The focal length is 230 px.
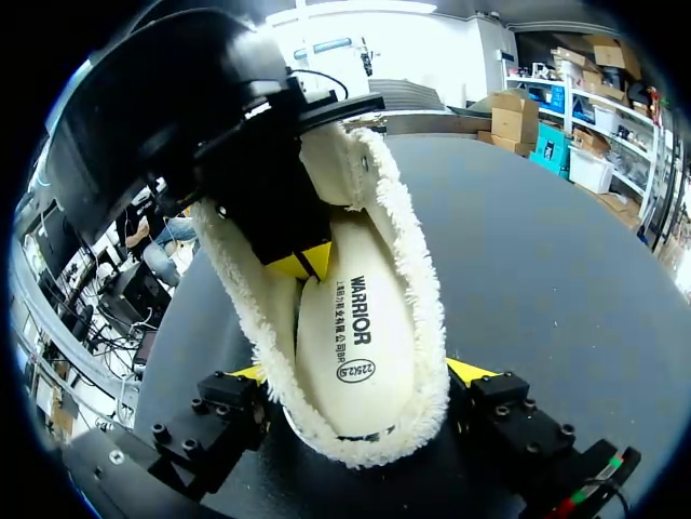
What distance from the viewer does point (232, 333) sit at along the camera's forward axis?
0.14m

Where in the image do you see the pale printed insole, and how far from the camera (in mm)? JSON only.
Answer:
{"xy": [351, 325], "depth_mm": 105}

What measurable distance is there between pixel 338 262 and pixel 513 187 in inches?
12.34

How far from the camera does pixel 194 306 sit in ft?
0.56

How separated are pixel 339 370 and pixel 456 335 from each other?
2.88 inches

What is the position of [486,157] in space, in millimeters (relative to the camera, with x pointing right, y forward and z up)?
(286, 408, 271)

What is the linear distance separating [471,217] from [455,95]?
3092 mm

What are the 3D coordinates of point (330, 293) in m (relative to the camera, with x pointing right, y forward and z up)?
(-0.017, 0.127, -0.010)

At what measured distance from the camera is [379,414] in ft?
0.24

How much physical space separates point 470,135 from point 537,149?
0.71 meters

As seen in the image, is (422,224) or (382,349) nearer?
(382,349)

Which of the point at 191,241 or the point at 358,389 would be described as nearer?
the point at 358,389

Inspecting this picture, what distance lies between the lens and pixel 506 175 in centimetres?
31.6

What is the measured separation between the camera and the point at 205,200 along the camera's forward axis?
0.276 feet

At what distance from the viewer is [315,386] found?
0.292 feet

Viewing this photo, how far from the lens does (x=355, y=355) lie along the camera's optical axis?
0.09 metres

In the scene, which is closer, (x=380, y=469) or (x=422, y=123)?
(x=380, y=469)

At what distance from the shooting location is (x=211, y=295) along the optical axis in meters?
0.18
